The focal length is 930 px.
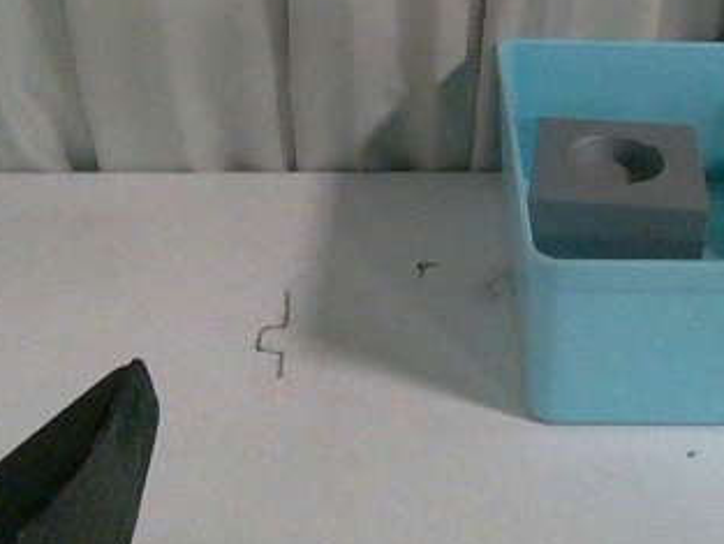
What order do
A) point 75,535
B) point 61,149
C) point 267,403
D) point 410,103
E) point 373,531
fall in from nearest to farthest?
point 75,535 < point 373,531 < point 267,403 < point 410,103 < point 61,149

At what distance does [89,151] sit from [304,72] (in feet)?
0.541

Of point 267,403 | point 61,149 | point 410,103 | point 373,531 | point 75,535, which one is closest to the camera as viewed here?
point 75,535

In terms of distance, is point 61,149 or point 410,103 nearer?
point 410,103

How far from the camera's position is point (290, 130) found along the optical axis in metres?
0.615

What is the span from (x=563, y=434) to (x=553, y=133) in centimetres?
15.7

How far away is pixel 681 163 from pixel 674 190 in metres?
0.028

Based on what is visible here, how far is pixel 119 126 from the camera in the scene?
0.605 metres

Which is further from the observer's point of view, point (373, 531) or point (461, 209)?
point (461, 209)

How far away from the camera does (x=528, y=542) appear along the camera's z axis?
0.398m

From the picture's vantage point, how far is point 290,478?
0.431 m

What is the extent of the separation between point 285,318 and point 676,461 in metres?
0.216

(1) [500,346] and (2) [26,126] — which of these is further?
(2) [26,126]

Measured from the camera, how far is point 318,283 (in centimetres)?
54.0

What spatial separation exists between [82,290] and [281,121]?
16.6cm

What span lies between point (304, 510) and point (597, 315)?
0.502ft

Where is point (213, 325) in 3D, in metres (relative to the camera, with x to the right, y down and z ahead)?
(-0.079, 0.028, 0.514)

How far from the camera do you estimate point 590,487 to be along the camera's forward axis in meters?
0.420

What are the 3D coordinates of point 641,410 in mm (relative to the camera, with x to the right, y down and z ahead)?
(133, 65, 437)

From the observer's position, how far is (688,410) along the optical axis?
43.6 centimetres

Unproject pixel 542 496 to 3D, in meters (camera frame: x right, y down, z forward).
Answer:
(0.081, 0.099, 0.418)

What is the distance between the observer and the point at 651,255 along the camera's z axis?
1.465ft

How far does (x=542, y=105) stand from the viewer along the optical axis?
56.2 cm
